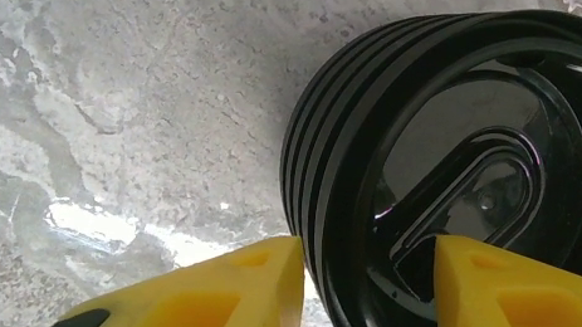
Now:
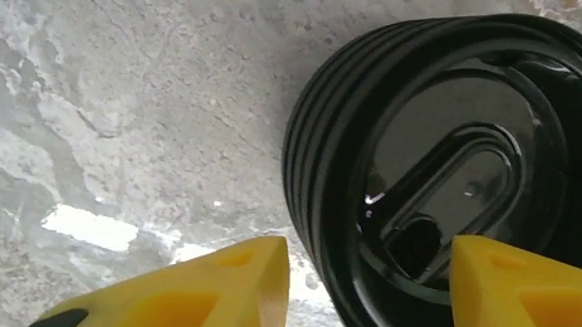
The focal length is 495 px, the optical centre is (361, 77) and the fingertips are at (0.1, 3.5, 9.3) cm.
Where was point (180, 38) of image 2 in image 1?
[187, 28]
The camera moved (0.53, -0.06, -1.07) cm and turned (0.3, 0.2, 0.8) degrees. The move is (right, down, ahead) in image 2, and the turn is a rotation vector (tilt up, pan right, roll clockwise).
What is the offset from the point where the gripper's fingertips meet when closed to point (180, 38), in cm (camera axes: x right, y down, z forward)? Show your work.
In image 1: (187, 28)
Lens distortion: small
Without the rotation = (187, 28) rotated by (-0.3, -0.2, -0.8) degrees = (184, 33)
Disparity in y = 33 - 38 = -5 px, too small to triangulate
Depth by eye ≈ 15.7 cm
Right of the camera = (x - centre x) × depth / focal length = (180 - 361) × 15.7 / 495 = -5.7 cm
Down from the camera = (y - centre y) × depth / focal length = (38 - 77) × 15.7 / 495 = -1.2 cm
Offset = (right, down, depth) - fingertips = (-5.7, -1.2, 15.7) - (0.1, 3.5, 9.3) = (-5.8, -4.7, 6.4) cm
If I closed now, would that point be between the fingertips? no
